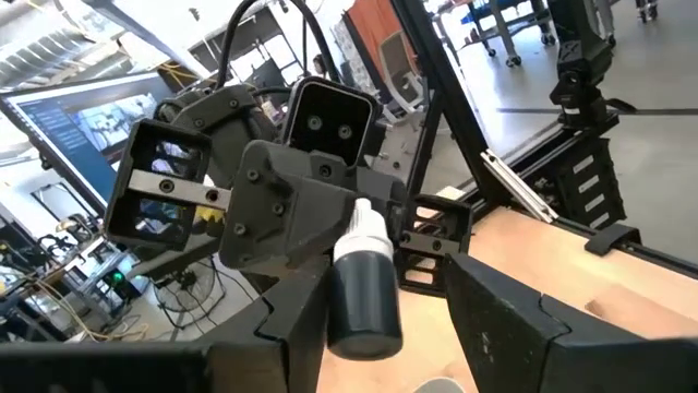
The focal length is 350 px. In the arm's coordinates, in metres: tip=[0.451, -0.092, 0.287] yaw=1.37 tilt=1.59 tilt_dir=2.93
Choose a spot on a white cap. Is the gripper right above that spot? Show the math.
White cap: at (364, 238)
Spot straight below the gripper: (384, 261)
Error right in the image ≈ 0.001 m
Error up in the image ≈ -0.009 m (measured in the arm's xy plane; from this camera angle, the point appears above the landing spot)
Image right, in the arm's axes = (cos(yaw), sin(yaw)) = (cos(1.37), sin(1.37)) = (0.199, 0.980)
Image up, in the arm's axes = (-sin(yaw), cos(yaw)) = (-0.980, 0.199)
Move = error right * image right + error up * image up = 0.001 * (0.199, 0.980) + (-0.009) * (-0.980, 0.199) = (0.009, -0.001) m
Target = tip + move = (0.451, -0.092) + (0.009, -0.001) = (0.460, -0.093) m
Distance to move = sqrt(0.009^2 + (-0.001)^2) = 0.009 m
Lined up (within 0.02 m)? 0.009 < 0.02, so yes
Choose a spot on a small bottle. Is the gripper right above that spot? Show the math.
Small bottle: at (364, 329)
Spot straight below the gripper: (384, 261)
Error right in the image ≈ -0.007 m
Error up in the image ≈ -0.029 m
Image right, in the arm's axes = (cos(yaw), sin(yaw)) = (cos(1.37), sin(1.37)) = (0.199, 0.980)
Image up, in the arm's axes = (-sin(yaw), cos(yaw)) = (-0.980, 0.199)
Move = error right * image right + error up * image up = -0.007 * (0.199, 0.980) + (-0.029) * (-0.980, 0.199) = (0.027, -0.013) m
Target = tip + move = (0.451, -0.092) + (0.027, -0.013) = (0.478, -0.105) m
Distance to move = sqrt(0.027^2 + (-0.013)^2) = 0.030 m
Lined up (within 0.02 m)? 0.030 >= 0.02, so no
